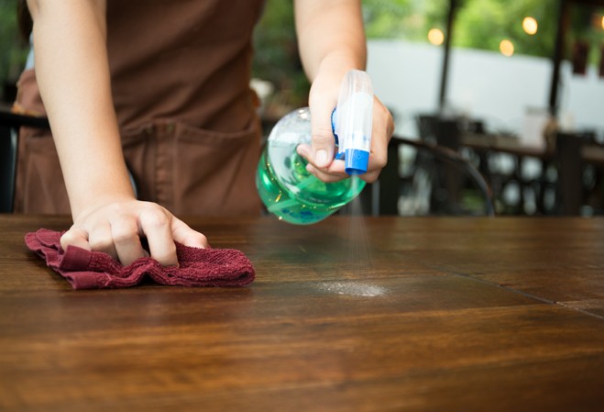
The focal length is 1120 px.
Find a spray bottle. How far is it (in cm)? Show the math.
Location: (292, 171)
Edge pixels: (276, 215), (369, 79)
Span in pixels = √((369 − 276)² + (215 − 79)²) = 165 px
Physical span ≈ 16.3 cm
Distance from the camera = focal length × physical span / span in pixels = 1120 × 16.3 / 165 = 110.6 cm
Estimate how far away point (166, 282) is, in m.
0.883
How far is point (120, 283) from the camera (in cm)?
85.9
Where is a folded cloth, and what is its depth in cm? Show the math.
Location: (133, 274)
Edge pixels: (28, 247), (254, 272)
Span in pixels = √((254 − 28)² + (272 − 247)²) = 227 px
Physical span ≈ 18.1 cm
Distance from the camera = focal length × physical span / span in pixels = 1120 × 18.1 / 227 = 89.3 cm
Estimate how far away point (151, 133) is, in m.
1.354
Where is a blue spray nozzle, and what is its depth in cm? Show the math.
Location: (354, 121)
Edge pixels: (352, 174), (356, 70)
Span in pixels = √((356 − 352)² + (174 − 70)²) = 104 px
Physical span ≈ 8.7 cm
Distance from the camera = focal length × physical span / span in pixels = 1120 × 8.7 / 104 = 93.7 cm
